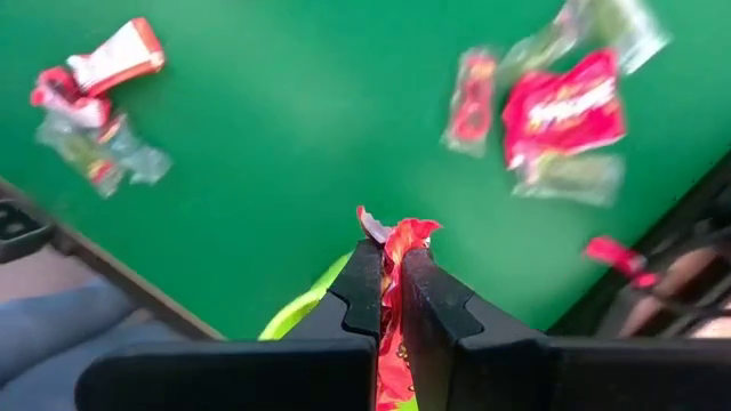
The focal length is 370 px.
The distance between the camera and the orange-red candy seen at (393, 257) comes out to 10.0cm.
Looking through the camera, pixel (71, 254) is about 34.3cm away.
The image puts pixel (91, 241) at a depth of 33.9cm.
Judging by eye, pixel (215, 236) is 32.5cm from the camera.
